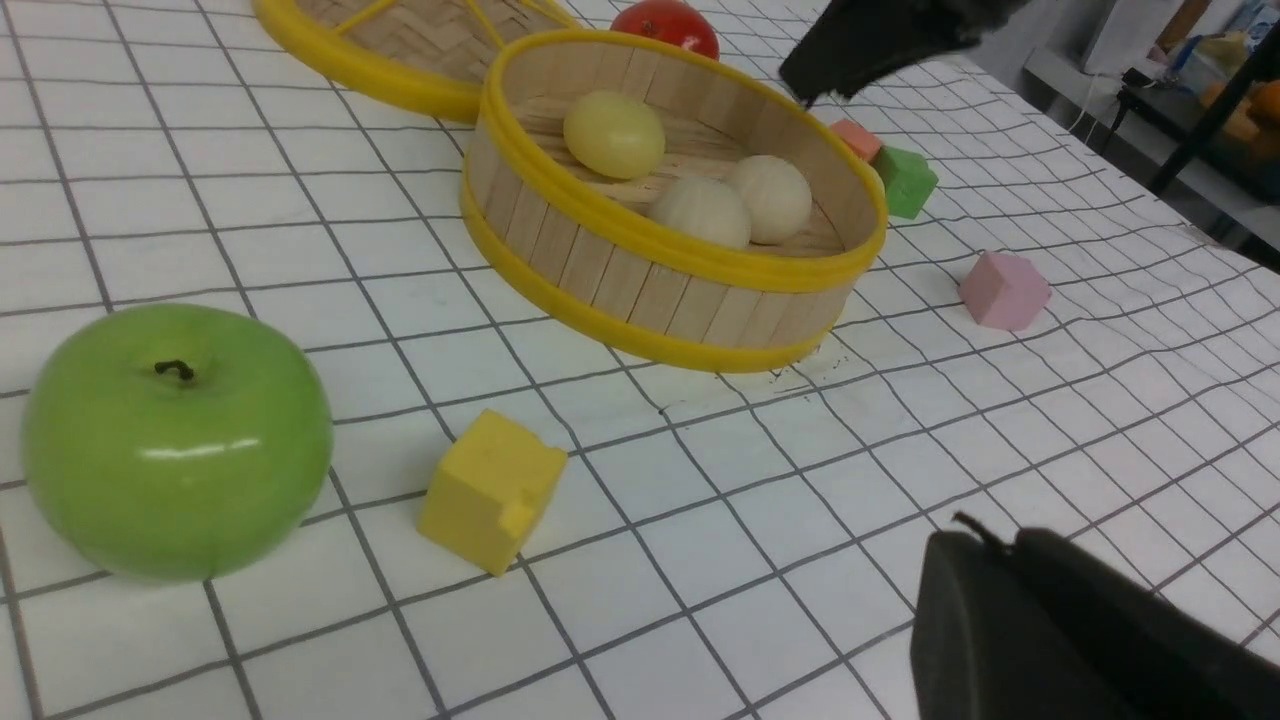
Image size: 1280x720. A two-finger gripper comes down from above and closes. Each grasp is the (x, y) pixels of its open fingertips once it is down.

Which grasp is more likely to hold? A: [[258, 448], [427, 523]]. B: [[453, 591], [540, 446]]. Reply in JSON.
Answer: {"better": "B", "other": "finger_hits_object"}

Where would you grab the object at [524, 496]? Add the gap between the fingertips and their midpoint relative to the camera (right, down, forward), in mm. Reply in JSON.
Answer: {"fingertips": [[419, 468], [559, 547]], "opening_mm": 57, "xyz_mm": [-55, 48, 319]}

